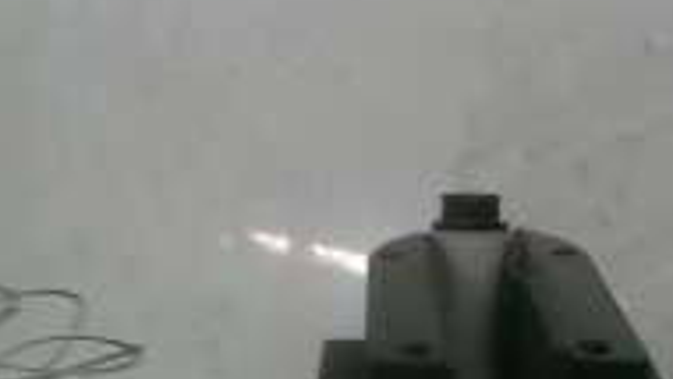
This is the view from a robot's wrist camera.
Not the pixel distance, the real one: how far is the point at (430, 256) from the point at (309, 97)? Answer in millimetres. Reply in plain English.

The distance of the point at (430, 256) from the point at (309, 97) is about 95 mm.

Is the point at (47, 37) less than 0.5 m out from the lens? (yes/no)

Yes.

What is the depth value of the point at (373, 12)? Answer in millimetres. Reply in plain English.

The point at (373, 12) is at a depth of 189 mm.

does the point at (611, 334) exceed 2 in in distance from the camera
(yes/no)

Yes.

